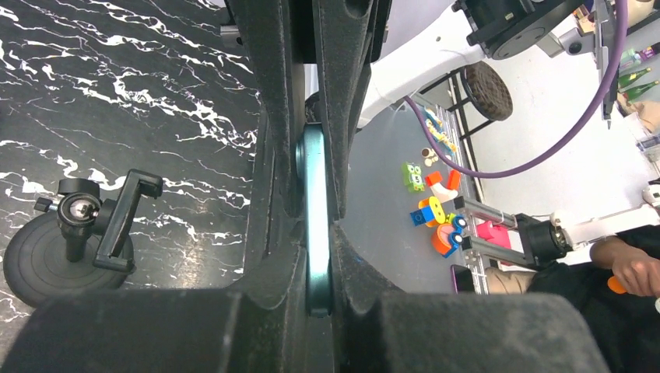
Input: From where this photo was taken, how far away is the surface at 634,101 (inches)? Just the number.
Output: 80.1
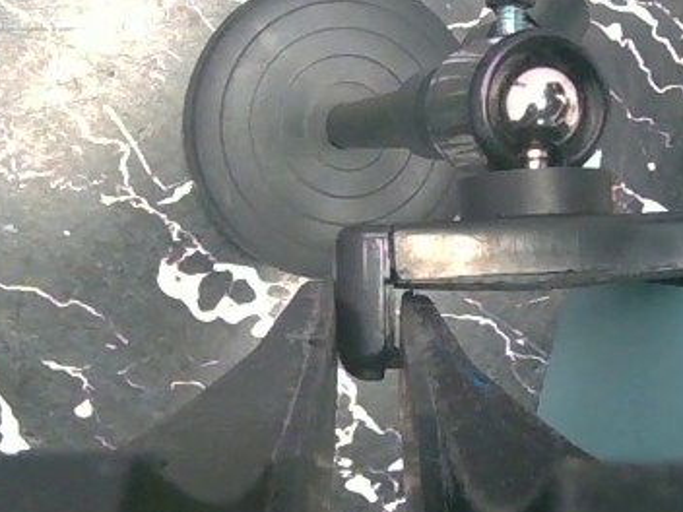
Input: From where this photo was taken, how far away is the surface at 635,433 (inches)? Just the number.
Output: 5.6
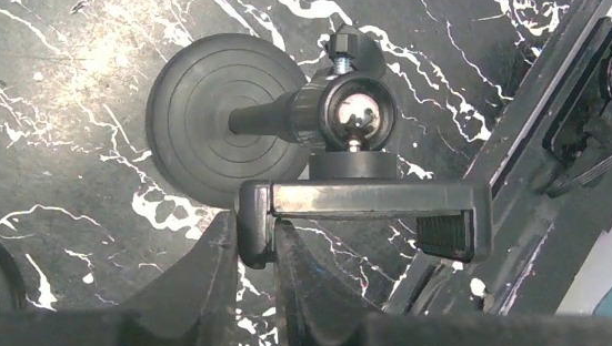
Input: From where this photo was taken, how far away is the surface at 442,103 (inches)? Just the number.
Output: 15.0
